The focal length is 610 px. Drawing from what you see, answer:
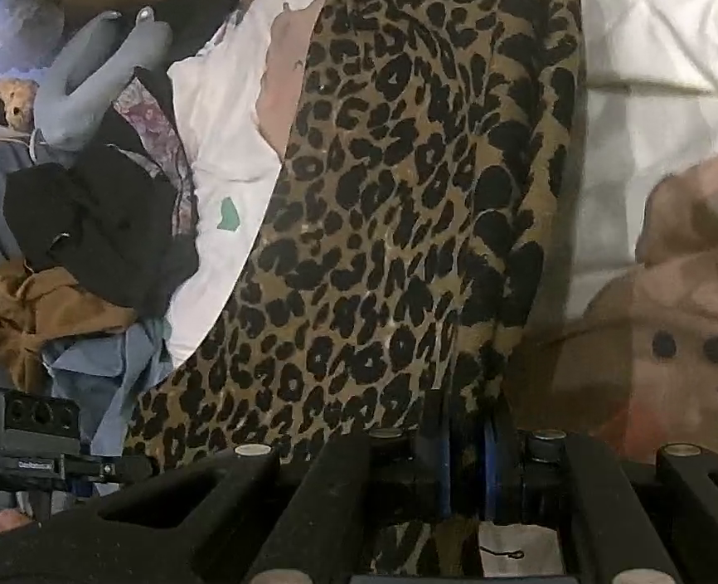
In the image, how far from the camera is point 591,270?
232 millimetres

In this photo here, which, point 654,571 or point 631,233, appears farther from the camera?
point 631,233

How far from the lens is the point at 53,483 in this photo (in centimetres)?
48.1

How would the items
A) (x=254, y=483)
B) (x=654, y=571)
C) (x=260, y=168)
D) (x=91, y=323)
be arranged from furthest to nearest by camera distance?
1. (x=91, y=323)
2. (x=260, y=168)
3. (x=254, y=483)
4. (x=654, y=571)

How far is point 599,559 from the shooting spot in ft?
0.195

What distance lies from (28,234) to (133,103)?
26.3cm

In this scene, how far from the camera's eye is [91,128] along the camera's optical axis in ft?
2.758

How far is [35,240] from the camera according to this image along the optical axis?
0.829 m

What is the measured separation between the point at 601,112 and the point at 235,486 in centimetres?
22.1

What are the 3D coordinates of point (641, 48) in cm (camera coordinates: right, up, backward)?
(11.3, 10.0, -22.0)

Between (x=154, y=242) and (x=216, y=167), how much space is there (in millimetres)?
138

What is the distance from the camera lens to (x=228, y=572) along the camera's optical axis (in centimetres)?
7.0

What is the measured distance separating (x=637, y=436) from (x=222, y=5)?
835 mm

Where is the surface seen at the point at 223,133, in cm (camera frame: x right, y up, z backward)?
(-16.3, 18.3, -69.9)

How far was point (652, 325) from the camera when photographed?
19.8 cm

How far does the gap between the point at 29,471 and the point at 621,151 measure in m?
0.528

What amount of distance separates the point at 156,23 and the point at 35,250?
383 mm

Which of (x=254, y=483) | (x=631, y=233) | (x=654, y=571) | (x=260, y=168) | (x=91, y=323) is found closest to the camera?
(x=654, y=571)

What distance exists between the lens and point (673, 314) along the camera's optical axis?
191mm

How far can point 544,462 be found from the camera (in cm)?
9.7

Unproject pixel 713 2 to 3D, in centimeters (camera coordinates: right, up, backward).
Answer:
(13.2, 11.2, -18.9)

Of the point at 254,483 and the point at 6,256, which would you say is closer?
the point at 254,483

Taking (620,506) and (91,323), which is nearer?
(620,506)
